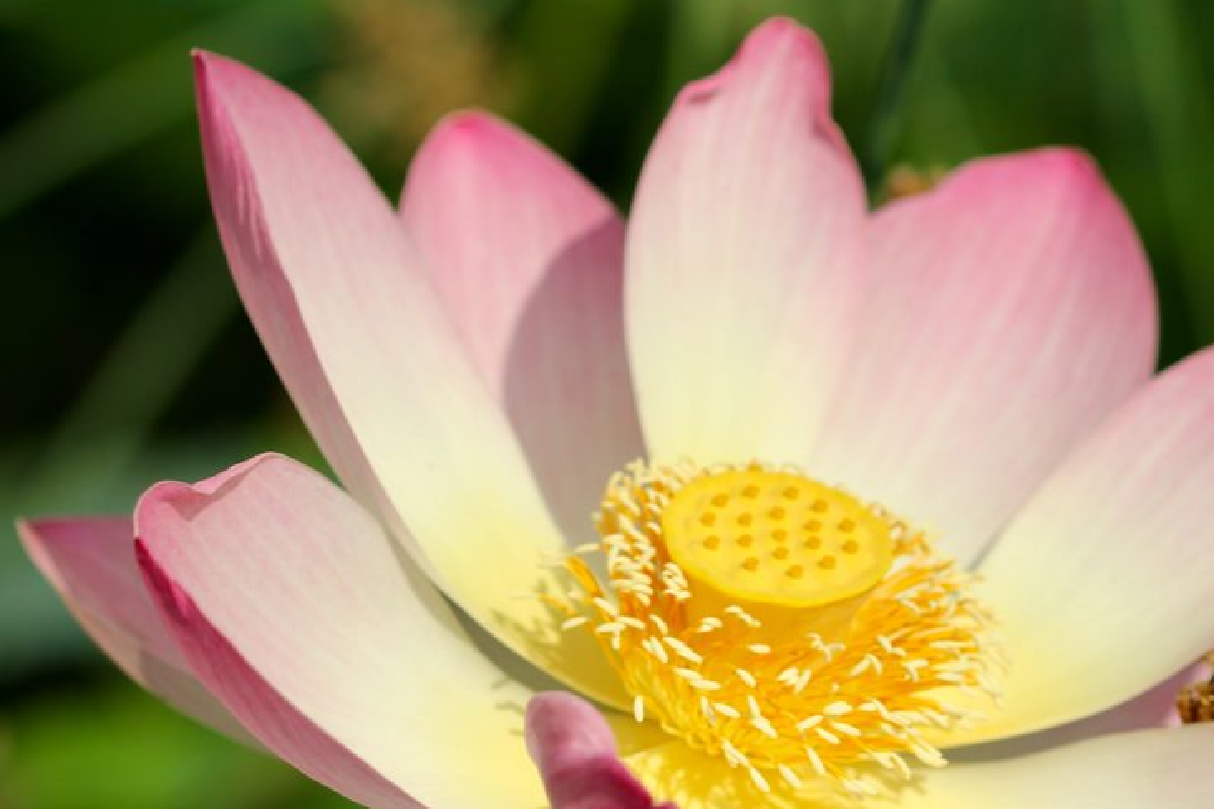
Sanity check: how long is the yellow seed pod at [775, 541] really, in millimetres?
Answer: At its longest, the yellow seed pod at [775, 541] measures roughly 32 mm.
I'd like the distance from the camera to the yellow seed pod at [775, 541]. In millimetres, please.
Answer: The camera sees the yellow seed pod at [775, 541] at a depth of 375 mm.
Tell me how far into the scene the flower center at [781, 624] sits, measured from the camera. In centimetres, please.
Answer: From the lens, the flower center at [781, 624] is about 37.6 cm away.
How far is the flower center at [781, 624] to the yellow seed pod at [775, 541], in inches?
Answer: Straight-line distance, the flower center at [781, 624] to the yellow seed pod at [775, 541]: 0.4 in.
